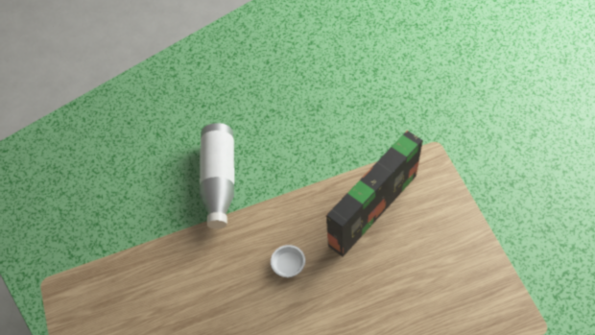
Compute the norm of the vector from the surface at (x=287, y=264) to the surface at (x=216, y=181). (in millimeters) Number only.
168
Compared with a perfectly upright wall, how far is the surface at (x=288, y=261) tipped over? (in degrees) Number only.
90
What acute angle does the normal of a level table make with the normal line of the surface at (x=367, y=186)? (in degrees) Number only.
0
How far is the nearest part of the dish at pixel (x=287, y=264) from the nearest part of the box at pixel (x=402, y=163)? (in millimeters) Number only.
41
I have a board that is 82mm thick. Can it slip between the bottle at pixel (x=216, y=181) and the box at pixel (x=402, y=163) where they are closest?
yes
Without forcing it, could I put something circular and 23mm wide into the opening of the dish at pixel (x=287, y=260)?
yes
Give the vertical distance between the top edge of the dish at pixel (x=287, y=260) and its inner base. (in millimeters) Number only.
10
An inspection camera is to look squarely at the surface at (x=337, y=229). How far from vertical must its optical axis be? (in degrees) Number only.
89
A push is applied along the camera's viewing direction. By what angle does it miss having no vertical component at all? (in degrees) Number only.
57
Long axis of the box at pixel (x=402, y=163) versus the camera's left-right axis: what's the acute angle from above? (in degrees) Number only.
48
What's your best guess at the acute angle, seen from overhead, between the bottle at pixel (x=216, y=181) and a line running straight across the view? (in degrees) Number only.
86
